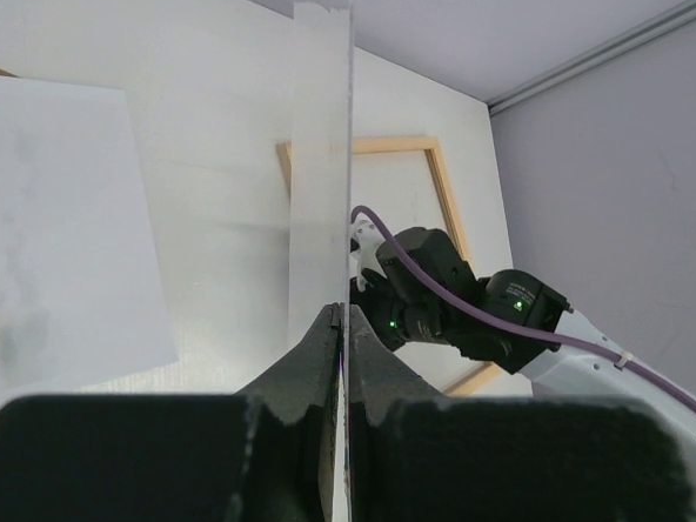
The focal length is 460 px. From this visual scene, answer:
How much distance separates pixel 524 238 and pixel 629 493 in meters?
1.027

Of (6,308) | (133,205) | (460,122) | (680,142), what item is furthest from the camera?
(460,122)

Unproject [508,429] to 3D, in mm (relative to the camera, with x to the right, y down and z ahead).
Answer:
(11, 12, 32)

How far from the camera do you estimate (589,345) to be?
381mm

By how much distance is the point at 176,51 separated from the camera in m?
0.543

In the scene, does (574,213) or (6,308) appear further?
(574,213)

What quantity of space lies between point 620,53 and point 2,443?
104.4cm

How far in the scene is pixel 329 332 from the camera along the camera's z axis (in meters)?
0.115

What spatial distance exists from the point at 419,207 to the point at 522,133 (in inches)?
15.17

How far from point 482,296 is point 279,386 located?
1.185 feet

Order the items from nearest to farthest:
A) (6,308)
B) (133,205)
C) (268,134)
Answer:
(6,308) < (133,205) < (268,134)

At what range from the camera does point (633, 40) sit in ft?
2.686

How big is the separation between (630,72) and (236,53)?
0.707 metres

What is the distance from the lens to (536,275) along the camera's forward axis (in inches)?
38.15

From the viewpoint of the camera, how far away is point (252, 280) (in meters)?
0.552

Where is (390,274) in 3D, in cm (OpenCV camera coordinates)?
(4.0, 1.3, 43.2)

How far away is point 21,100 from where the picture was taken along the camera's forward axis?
427 mm

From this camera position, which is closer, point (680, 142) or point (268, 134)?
point (268, 134)

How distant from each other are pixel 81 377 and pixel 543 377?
0.413 meters

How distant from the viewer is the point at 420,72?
87.3 centimetres

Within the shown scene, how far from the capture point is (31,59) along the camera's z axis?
440 mm

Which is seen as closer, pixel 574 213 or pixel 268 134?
pixel 268 134

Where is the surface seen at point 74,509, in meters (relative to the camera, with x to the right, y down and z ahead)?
(-0.018, 0.016, 0.029)
